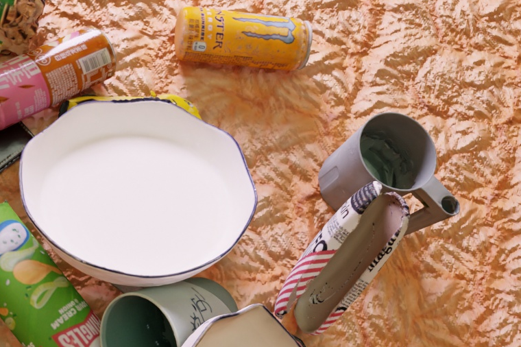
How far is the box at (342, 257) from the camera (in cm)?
60.4
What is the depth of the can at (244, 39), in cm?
69.8
